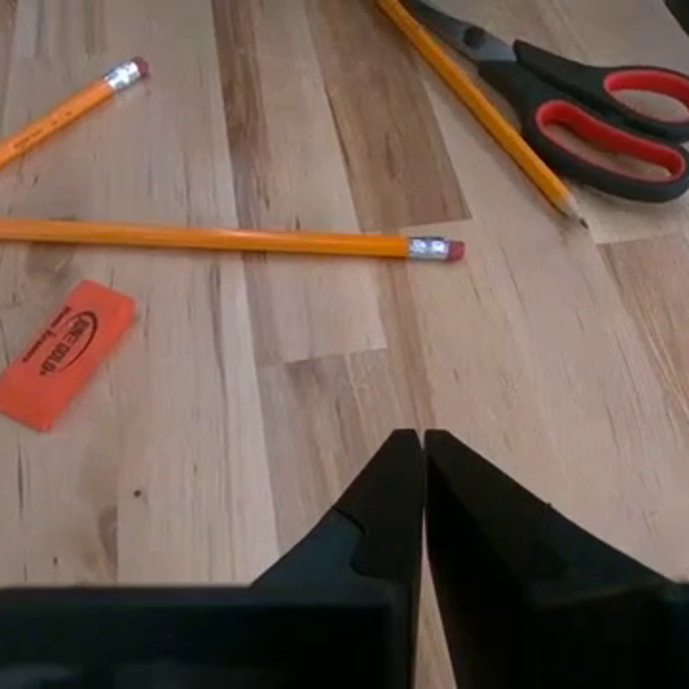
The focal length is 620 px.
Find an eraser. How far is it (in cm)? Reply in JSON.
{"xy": [41, 381], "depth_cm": 18.9}
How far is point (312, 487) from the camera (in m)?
0.18
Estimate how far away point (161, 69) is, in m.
0.27
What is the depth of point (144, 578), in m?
0.17
